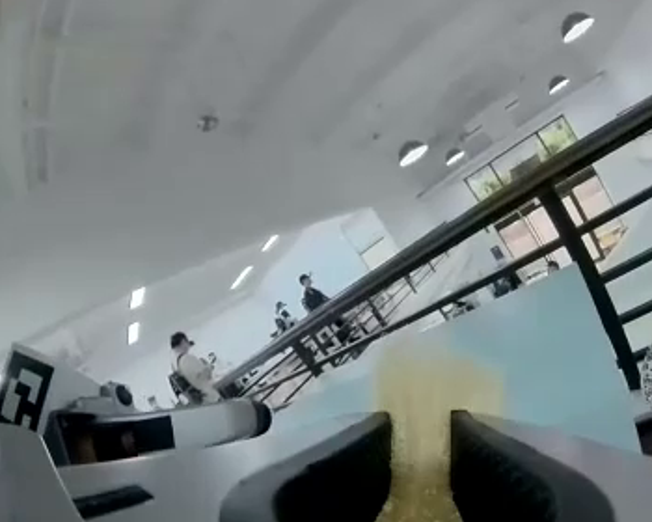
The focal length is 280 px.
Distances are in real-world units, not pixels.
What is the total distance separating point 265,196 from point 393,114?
274.4 cm

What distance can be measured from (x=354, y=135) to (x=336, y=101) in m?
0.870

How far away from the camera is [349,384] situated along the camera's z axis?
0.988 m

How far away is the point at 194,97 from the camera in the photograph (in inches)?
114.36

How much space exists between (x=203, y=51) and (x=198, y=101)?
575 mm

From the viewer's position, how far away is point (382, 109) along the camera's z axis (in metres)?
4.513

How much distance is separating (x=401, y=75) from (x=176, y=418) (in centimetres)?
495.1

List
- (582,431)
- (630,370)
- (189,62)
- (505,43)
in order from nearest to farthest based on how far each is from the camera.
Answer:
(582,431), (630,370), (189,62), (505,43)

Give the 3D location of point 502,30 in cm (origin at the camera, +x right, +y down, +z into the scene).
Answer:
(254.8, -392.6, 335.9)

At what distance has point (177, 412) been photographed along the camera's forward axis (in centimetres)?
16.5

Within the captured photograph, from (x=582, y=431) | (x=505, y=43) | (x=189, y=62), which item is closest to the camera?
(x=582, y=431)

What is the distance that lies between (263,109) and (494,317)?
3.756 metres

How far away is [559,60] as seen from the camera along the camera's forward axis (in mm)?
3598

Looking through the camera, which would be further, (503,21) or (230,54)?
(503,21)

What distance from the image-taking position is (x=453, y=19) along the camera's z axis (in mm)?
3109

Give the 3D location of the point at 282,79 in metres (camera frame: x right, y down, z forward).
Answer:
(-0.631, -2.157, 3.253)

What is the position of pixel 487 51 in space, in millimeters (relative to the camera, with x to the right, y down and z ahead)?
(2501, -3773, 3793)

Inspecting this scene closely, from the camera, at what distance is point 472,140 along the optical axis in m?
5.596

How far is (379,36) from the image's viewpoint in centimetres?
314.7

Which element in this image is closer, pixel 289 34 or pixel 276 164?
pixel 289 34

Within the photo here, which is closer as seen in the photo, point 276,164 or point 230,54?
point 230,54

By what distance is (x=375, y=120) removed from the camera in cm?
467.7

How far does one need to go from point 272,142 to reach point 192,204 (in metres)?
1.380
